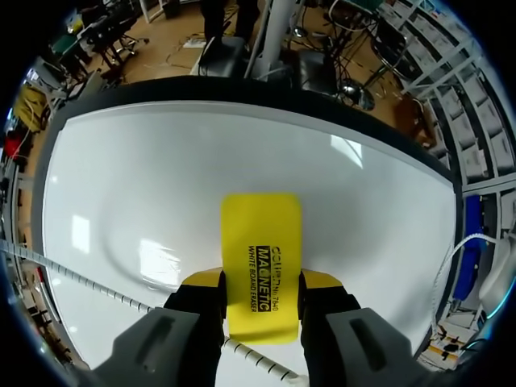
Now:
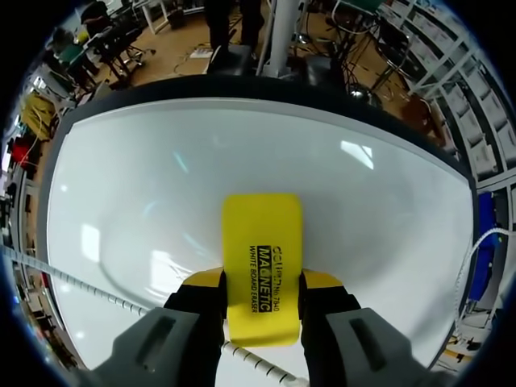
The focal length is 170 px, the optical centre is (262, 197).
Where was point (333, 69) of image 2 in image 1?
[326, 65]
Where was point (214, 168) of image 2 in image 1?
[207, 167]
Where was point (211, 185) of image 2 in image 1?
[205, 184]
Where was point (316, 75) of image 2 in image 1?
[308, 70]
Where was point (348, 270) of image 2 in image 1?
[333, 263]
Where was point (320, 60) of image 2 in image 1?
[313, 55]
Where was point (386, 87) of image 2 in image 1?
[379, 84]
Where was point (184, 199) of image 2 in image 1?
[180, 197]
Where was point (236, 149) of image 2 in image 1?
[229, 149]
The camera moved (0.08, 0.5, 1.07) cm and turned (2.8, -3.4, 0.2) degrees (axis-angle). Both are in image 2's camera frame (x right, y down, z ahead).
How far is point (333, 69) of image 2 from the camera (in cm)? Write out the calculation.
Same point in image 1: (326, 65)
Lens distortion: too large to triangulate
Depth by eye ≈ 64.3 cm
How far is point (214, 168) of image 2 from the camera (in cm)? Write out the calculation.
Same point in image 1: (207, 167)
Lens distortion: small
Without the rotation = (207, 167) rotated by (-2.8, 3.4, -0.2) degrees = (218, 176)
Disparity in y = 176 - 168 = 8 px, too small to triangulate
Depth by eye ≈ 13.4 cm
